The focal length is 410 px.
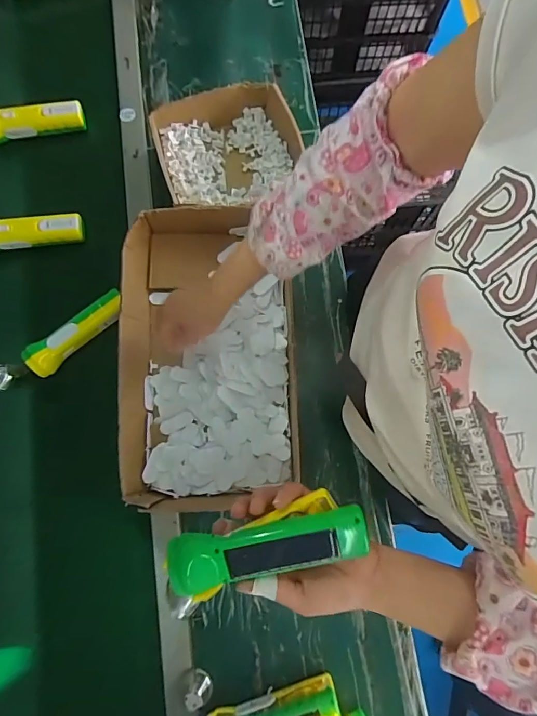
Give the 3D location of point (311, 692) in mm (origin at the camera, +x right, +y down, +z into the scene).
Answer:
(54, 417, 510)

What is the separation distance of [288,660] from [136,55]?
998mm

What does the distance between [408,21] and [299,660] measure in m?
1.676

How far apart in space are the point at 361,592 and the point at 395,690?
1.100 feet

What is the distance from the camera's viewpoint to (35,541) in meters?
0.665

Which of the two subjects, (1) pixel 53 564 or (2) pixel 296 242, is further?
(1) pixel 53 564

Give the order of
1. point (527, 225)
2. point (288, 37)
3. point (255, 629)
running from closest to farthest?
point (527, 225)
point (255, 629)
point (288, 37)

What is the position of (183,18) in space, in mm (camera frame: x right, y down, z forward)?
(-154, -616, 745)

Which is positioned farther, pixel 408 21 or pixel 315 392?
pixel 408 21

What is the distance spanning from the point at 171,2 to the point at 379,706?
1.176 metres

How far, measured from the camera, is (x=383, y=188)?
1.244 ft

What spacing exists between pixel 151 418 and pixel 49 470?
310mm

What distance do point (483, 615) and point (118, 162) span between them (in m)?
0.895

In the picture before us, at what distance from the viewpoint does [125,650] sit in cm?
55.8

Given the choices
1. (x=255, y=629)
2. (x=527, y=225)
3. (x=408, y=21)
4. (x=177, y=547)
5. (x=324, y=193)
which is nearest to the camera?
(x=527, y=225)

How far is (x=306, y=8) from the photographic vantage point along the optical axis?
120.8cm

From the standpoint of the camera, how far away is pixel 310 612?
33.6 cm

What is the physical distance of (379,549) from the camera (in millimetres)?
362

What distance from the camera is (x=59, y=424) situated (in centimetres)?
81.0

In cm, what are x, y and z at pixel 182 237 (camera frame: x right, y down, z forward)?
(-13.7, -19.2, 65.3)

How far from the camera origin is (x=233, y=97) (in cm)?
67.1

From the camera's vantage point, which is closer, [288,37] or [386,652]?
[386,652]

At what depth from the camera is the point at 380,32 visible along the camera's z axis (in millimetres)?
1305
